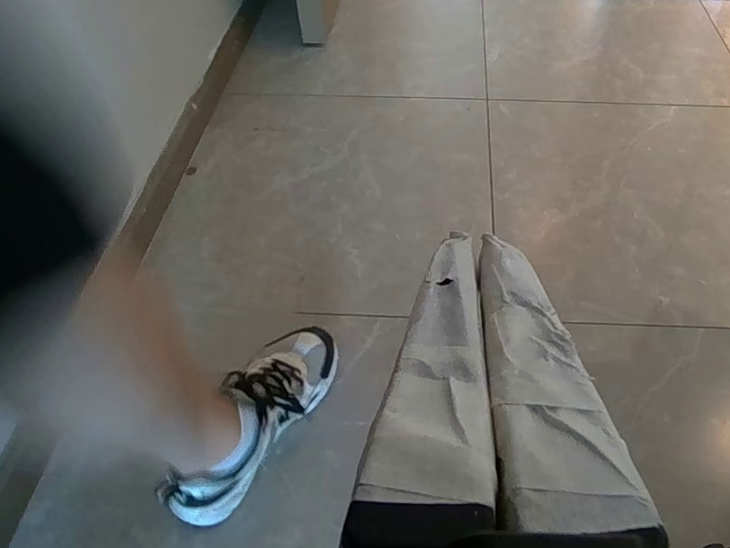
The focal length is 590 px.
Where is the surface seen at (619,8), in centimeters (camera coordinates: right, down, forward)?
(71.1, -74.1, 157.8)

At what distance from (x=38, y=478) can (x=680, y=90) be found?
143.7 centimetres

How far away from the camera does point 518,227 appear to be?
1039mm

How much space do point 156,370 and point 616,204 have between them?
871 millimetres

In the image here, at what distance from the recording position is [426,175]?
1.150 m

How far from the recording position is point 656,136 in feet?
3.900

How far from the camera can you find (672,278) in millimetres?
938

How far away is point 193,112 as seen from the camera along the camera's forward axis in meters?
1.247

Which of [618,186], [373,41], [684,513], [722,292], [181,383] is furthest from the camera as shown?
[373,41]

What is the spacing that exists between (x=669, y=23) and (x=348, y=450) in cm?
143.1

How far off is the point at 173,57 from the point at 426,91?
542 millimetres

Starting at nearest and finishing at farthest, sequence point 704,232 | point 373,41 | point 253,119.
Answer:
point 704,232, point 253,119, point 373,41

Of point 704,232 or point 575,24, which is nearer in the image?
point 704,232

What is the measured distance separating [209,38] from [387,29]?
47.7cm

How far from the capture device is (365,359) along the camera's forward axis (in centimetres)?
87.9

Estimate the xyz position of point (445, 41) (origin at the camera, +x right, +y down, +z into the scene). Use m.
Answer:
(0.208, -0.596, 1.496)

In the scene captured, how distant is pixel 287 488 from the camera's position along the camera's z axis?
0.756 m

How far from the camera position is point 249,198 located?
44.73 inches

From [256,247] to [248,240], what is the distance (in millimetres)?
23

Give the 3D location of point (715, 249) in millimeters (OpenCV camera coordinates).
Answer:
(615, -43, 973)

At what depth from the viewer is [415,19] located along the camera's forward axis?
1585mm

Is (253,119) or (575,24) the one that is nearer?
(253,119)

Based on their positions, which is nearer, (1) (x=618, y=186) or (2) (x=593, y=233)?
(2) (x=593, y=233)
